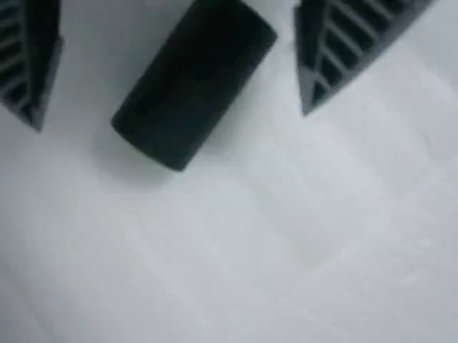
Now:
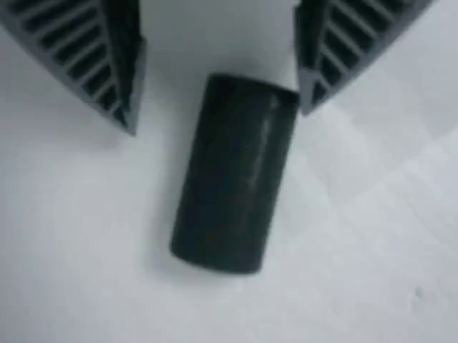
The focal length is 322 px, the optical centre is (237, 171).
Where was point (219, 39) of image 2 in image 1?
hidden
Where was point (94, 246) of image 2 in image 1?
[71, 280]
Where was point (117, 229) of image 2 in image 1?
[91, 261]
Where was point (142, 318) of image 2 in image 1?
out of view
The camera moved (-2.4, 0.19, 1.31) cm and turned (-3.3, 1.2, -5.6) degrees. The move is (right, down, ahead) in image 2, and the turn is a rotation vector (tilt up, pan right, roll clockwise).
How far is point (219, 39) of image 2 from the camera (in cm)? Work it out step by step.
In image 1: hidden, so can't triangulate
Depth ≈ 14.7 cm
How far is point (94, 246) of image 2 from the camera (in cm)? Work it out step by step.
In image 1: (71, 280)
Lens distortion: small
Corrected for the turn = (71, 280) rotated by (3.3, -1.2, 5.6) degrees = (56, 244)
Shift in x = 56 - 94 = -38 px
Pixels from centre = 56 - 237 = -181 px
Depth = (focal length · move right - pixels from centre · move ahead) / shift = (322 · (-2.4) - (-181) · 1.31) / (-38) = (-772.8 - (-237.11)) / (-38) = -535.69 / (-38) = 14.1 cm
